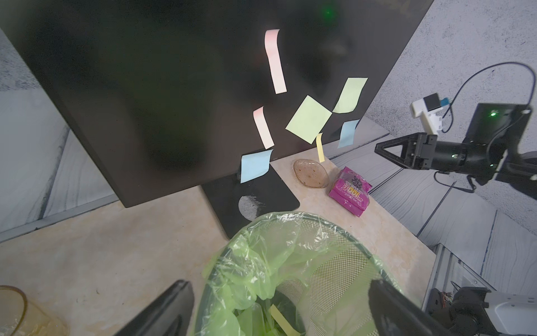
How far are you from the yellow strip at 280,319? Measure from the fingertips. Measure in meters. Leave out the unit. 0.361
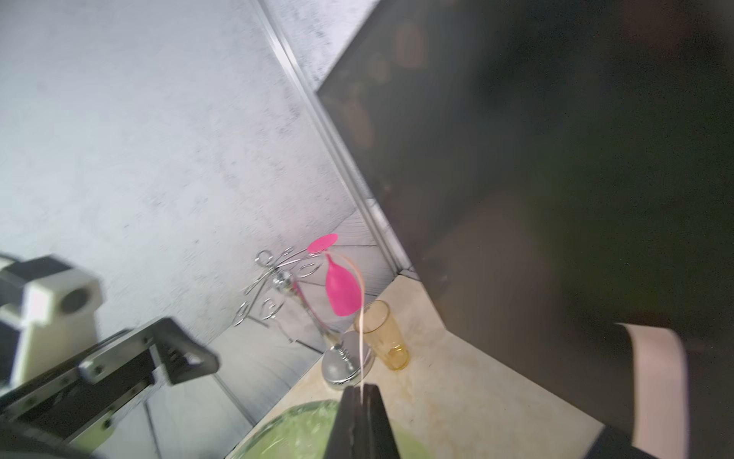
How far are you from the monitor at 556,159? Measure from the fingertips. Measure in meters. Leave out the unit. 0.121
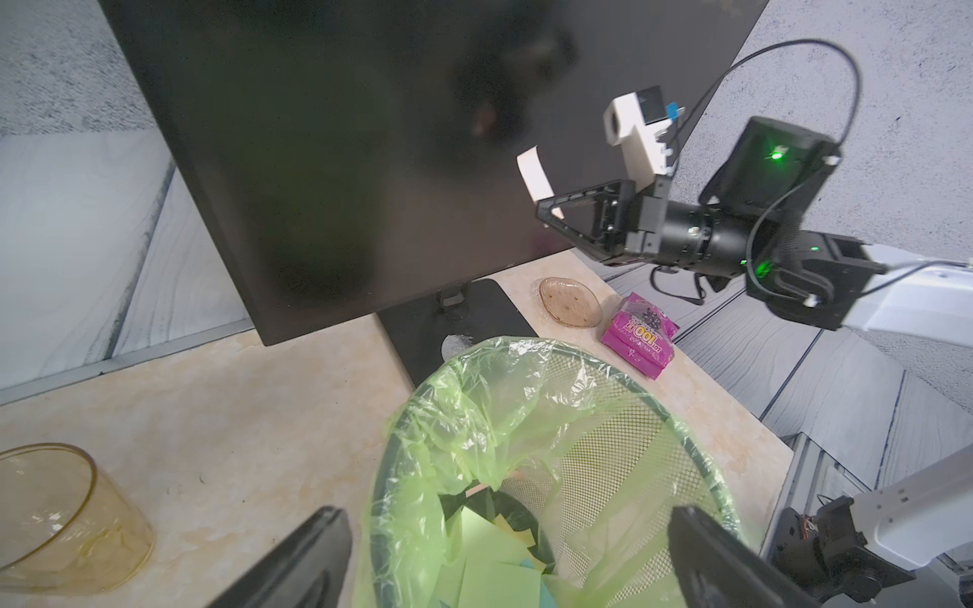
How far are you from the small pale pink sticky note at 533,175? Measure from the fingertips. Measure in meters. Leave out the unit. 0.311
